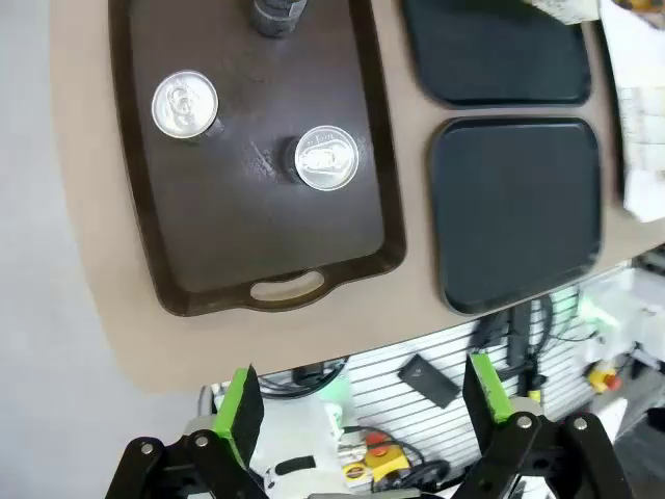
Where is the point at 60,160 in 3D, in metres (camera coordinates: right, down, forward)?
(-0.313, -0.121, 0.327)

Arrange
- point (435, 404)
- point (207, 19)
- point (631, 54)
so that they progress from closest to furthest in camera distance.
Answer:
1. point (207, 19)
2. point (631, 54)
3. point (435, 404)

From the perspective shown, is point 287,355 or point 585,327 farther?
point 585,327

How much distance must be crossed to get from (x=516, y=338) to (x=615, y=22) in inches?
25.63

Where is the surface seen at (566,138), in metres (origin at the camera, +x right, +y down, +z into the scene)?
(0.348, -0.199, 0.479)

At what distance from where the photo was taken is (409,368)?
0.68 metres

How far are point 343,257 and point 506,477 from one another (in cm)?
37.5

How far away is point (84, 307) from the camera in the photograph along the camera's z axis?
68.3 centimetres

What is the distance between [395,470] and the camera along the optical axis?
0.68 metres

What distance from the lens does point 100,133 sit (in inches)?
13.09

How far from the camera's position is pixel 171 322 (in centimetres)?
41.4

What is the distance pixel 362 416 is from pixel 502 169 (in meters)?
0.51

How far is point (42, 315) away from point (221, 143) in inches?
25.64

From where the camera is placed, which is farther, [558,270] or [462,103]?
[558,270]

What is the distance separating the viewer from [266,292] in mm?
425

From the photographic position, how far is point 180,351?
42.7 centimetres

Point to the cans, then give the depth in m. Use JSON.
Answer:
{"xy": [326, 158], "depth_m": 0.286}

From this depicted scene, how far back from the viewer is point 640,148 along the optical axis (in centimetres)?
47.2
